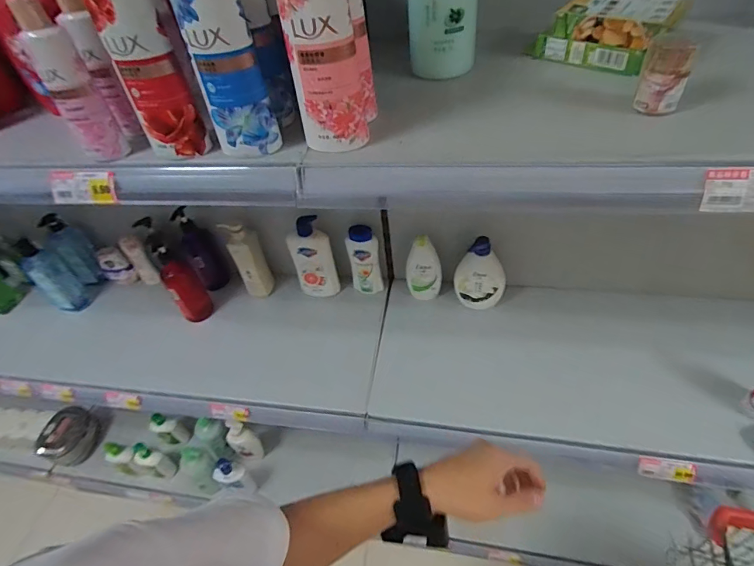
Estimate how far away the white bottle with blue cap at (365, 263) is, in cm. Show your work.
Opposite edges: (358, 223), (371, 294)
True size ≈ 17.7 cm
Apparent size = √((371 − 358)² + (294 − 223)²) = 72 px
Focal length ≈ 430 px
Distance from the camera = focal length × true size ÷ apparent size = 430 × 17.7 ÷ 72 = 105.7 cm
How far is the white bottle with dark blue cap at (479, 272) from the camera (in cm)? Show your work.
Opposite edges: (479, 236), (479, 309)
True size ≈ 16.6 cm
Apparent size = 309 − 236 = 73 px
Distance from the camera = focal length × true size ÷ apparent size = 430 × 16.6 ÷ 73 = 97.8 cm
